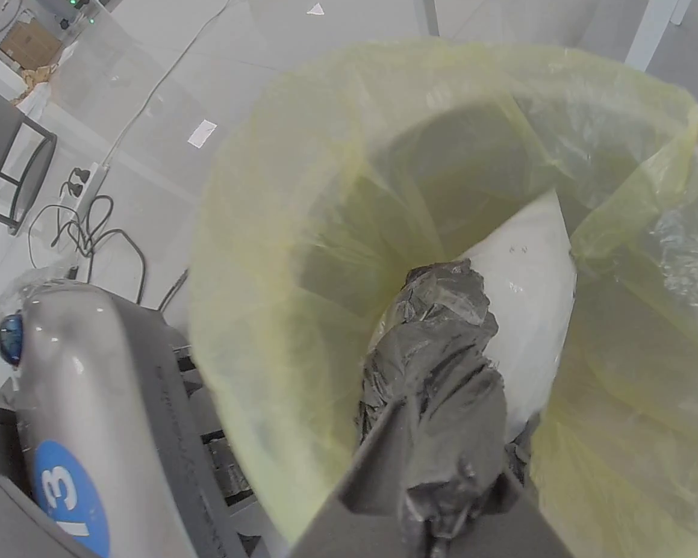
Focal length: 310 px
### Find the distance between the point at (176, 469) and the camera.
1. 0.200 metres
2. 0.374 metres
1.

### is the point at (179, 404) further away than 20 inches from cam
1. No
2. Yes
1.

